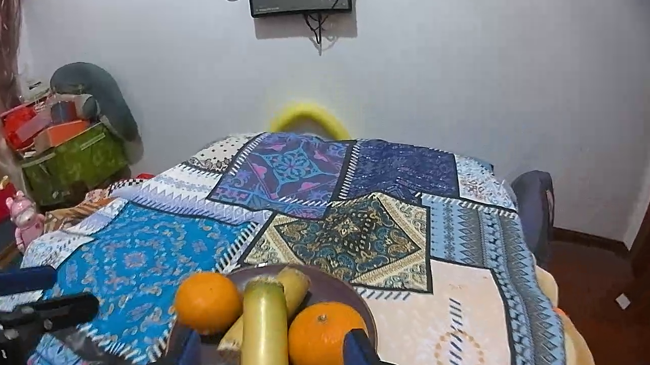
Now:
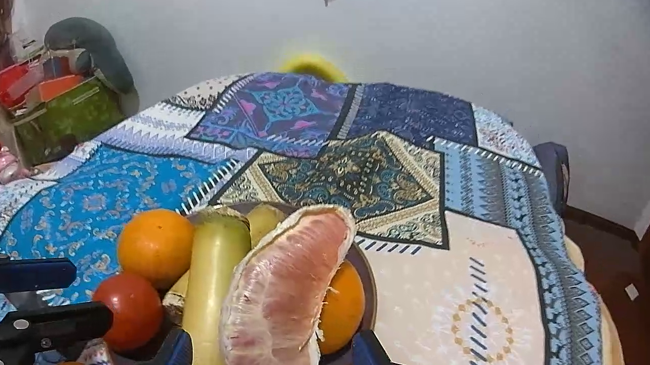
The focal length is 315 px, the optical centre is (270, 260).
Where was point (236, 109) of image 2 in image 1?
[249, 172]
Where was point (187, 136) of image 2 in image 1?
[208, 198]
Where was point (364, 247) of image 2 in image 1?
[365, 297]
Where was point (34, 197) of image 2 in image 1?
[75, 252]
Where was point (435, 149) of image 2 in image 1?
[422, 204]
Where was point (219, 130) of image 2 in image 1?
[237, 193]
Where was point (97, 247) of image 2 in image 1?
[145, 300]
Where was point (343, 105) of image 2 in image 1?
[342, 165]
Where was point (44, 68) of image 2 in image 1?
[51, 112]
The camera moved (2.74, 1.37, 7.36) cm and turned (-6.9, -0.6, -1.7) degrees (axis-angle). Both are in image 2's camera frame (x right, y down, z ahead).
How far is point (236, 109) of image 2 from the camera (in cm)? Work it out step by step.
Match in image 1: (249, 172)
Lens distortion: too large to triangulate
Depth by eye ≈ 44.3 cm
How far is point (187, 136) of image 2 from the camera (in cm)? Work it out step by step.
Match in image 1: (208, 198)
Lens distortion: too large to triangulate
Depth by eye ≈ 42.2 cm
